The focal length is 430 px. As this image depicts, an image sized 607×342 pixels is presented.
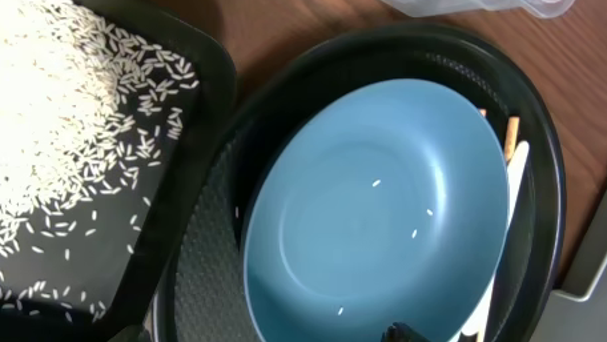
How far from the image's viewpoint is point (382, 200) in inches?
12.61

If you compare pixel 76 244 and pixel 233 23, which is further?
pixel 233 23

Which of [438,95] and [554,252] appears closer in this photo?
[438,95]

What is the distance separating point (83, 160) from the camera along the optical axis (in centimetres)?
22.4

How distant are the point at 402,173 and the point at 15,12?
0.254 m

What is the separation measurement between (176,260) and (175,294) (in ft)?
0.080

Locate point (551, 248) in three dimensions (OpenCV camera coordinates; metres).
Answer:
(0.223, 0.070, 0.405)

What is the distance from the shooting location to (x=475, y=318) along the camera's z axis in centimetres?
38.7

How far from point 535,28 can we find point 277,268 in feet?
0.932

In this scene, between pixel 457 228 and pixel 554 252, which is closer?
pixel 457 228

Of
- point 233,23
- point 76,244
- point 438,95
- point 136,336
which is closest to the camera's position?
point 136,336

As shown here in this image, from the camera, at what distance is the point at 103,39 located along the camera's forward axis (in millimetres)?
219

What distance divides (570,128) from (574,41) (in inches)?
2.95

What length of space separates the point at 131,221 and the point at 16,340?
0.086 metres

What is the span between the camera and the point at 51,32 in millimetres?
207

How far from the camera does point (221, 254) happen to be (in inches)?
10.68

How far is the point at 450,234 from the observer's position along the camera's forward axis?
0.335m

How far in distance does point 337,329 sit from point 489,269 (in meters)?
0.118

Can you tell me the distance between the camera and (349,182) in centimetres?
30.3

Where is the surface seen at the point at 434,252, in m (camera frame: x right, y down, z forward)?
(0.100, 0.063, 0.338)

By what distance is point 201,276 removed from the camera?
267 millimetres

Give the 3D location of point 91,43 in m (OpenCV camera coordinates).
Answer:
(-0.109, -0.066, 0.216)

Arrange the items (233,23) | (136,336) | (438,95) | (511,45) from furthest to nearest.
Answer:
(511,45) → (438,95) → (233,23) → (136,336)
